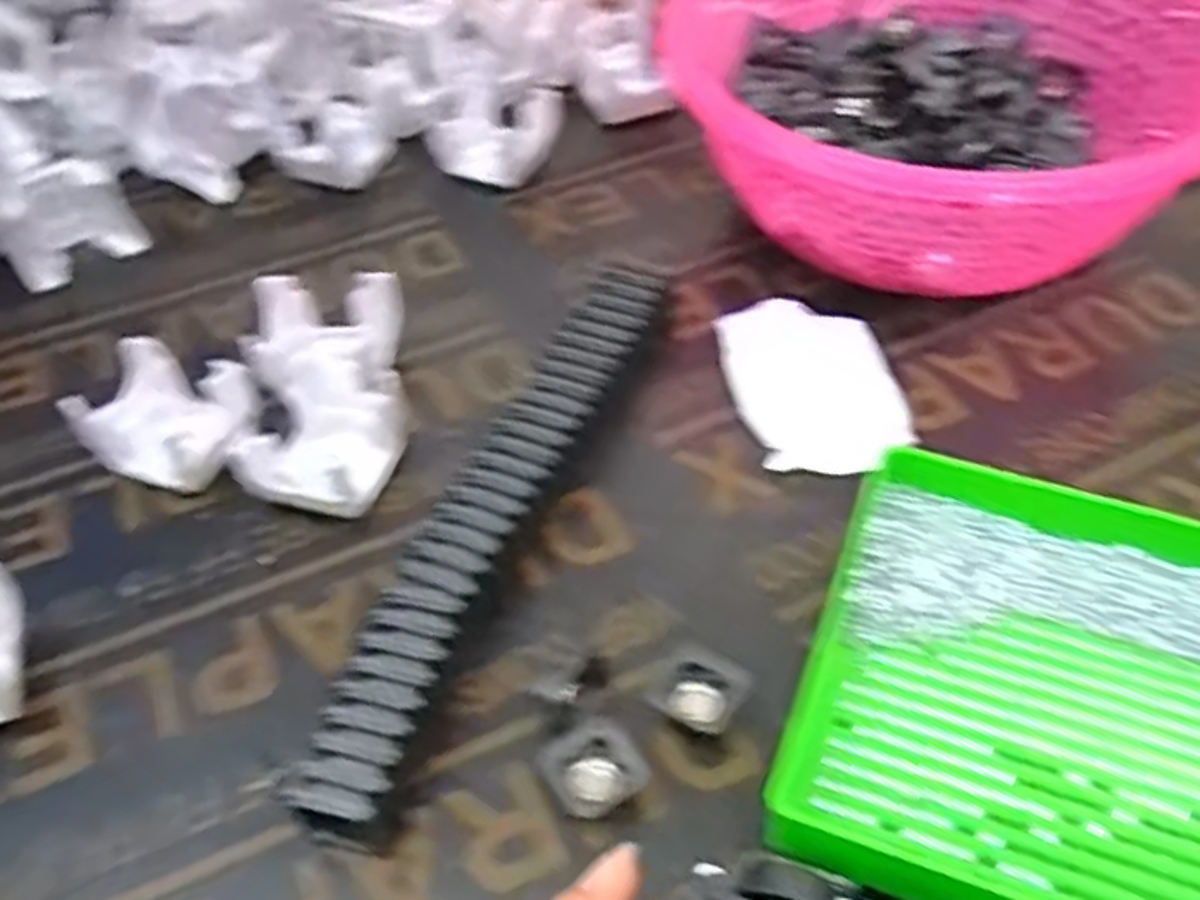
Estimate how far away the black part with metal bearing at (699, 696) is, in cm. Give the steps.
Endpoints: (660, 666), (738, 710)
True span: about 3.0 cm
Span in the image = sqrt((738 - 660)^2 + (710 - 666)^2) = 90 px
Focal length: about 1020 px
Distance = focal length * true span / span in the image = 1020 * 3.0 / 90 = 34.0 cm
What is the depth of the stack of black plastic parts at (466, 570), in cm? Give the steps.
Endpoints: (622, 263), (315, 835)
True span: about 24.8 cm
Span in the image = sqrt((622 - 315)^2 + (835 - 263)^2) = 649 px
Distance = focal length * true span / span in the image = 1020 * 24.8 / 649 = 39.0 cm
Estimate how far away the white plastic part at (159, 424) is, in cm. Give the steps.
Endpoints: (58, 401), (228, 452)
True span: about 7.4 cm
Span in the image = sqrt((228 - 58)^2 + (452 - 401)^2) = 177 px
Distance = focal length * true span / span in the image = 1020 * 7.4 / 177 = 42.6 cm
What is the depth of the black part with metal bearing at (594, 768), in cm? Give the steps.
Endpoints: (554, 794), (633, 742)
True span: about 3.1 cm
Span in the image = sqrt((633 - 554)^2 + (794 - 742)^2) = 95 px
Distance = focal length * true span / span in the image = 1020 * 3.1 / 95 = 33.3 cm
